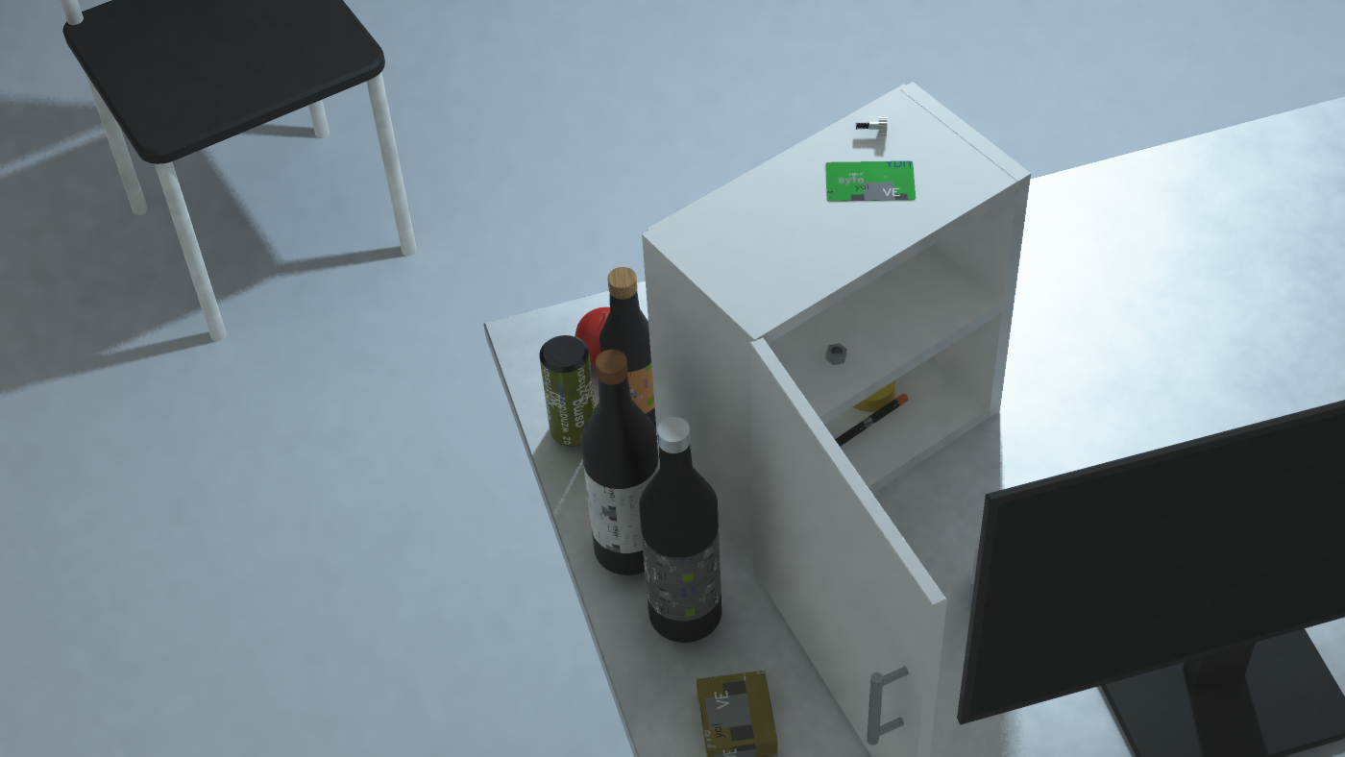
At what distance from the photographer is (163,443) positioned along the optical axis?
3430 mm

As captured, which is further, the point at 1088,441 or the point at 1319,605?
the point at 1088,441

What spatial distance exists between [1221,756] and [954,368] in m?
0.529

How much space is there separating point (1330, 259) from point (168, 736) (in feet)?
5.975

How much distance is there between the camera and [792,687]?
2.020 meters

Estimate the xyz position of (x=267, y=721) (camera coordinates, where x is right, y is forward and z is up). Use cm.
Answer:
(-61.8, 306.6, -52.4)

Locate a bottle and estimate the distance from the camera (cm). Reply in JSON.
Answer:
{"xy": [617, 467], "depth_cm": 197.6}

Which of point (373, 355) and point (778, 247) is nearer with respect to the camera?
point (778, 247)

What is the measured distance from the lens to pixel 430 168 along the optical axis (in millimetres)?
3844

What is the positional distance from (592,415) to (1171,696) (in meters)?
0.636

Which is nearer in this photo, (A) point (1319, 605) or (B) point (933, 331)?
(A) point (1319, 605)

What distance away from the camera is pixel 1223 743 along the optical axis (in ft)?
6.392

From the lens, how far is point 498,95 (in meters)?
3.972

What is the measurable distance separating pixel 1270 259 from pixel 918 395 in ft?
1.571

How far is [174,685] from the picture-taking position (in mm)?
3115

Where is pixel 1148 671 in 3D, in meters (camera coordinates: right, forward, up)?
(0.453, 1.913, -0.279)

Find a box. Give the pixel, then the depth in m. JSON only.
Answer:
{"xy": [737, 716], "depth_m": 1.971}

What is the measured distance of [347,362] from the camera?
353.2cm

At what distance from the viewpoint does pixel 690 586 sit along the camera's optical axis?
1.984 m
